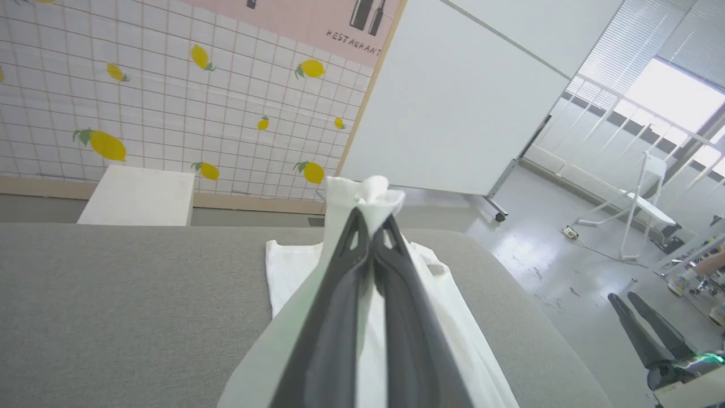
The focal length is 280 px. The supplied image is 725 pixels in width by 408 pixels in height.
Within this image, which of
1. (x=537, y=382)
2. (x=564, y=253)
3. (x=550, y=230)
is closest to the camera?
(x=537, y=382)

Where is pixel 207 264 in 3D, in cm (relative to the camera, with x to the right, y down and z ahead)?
(-22.6, 10.3, 39.9)

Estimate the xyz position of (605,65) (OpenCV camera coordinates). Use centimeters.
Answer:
(244.5, -129.4, 266.2)

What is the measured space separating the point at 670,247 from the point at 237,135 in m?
4.03

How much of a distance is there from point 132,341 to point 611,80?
3879mm

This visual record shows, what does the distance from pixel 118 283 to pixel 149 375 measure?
129mm

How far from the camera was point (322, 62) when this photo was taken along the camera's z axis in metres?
0.79

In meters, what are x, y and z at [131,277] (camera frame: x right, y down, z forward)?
(-0.296, 0.107, 0.345)

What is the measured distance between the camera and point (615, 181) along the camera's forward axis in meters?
2.93

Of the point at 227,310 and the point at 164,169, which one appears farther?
the point at 164,169

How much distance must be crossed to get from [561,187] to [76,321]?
149.43 inches

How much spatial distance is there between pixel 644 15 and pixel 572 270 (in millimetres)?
2622

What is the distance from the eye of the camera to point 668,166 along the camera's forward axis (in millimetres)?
2620

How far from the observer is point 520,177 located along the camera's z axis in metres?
2.79

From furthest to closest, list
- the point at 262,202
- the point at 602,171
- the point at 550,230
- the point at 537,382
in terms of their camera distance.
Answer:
the point at 602,171, the point at 550,230, the point at 262,202, the point at 537,382

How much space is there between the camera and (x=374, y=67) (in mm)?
855

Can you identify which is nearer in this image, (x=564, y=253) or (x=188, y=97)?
(x=188, y=97)

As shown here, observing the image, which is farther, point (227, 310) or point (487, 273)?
point (487, 273)

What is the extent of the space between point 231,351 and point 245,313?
50mm

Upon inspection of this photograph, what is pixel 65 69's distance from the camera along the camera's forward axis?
0.60 metres

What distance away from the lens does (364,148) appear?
123.8 centimetres

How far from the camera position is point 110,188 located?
715 mm

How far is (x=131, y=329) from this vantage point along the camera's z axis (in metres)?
0.30
